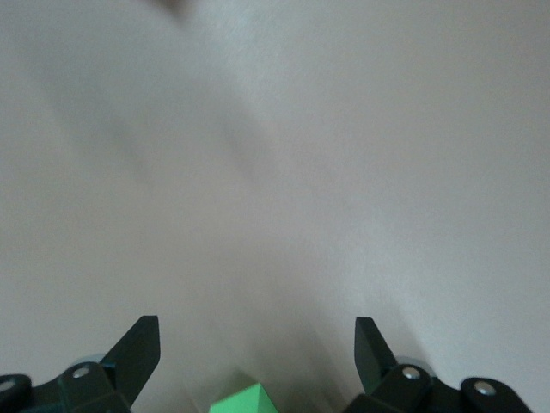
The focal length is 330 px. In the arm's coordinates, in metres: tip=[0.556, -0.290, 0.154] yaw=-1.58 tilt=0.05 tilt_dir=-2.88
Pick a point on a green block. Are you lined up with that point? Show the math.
Green block: at (251, 400)
Spot straight below the gripper: (265, 251)
Offset right in the picture ≈ -0.017 m
Offset up in the picture ≈ -0.147 m
Picture right, in the arm's axes = (cos(yaw), sin(yaw)) = (cos(-1.58), sin(-1.58)) = (-0.009, -1.000)
Picture up, in the arm's axes = (-sin(yaw), cos(yaw)) = (1.000, -0.009)
Move = offset right * picture right + offset up * picture up = -0.017 * (-0.009, -1.000) + (-0.147) * (1.000, -0.009) = (-0.147, 0.018) m
Goal = tip + move = (0.556, -0.290) + (-0.147, 0.018) = (0.409, -0.272) m
Length of the move = sqrt((-0.147)^2 + 0.018^2) = 0.148 m
Lined up (within 0.02 m)? 0.148 >= 0.02, so no
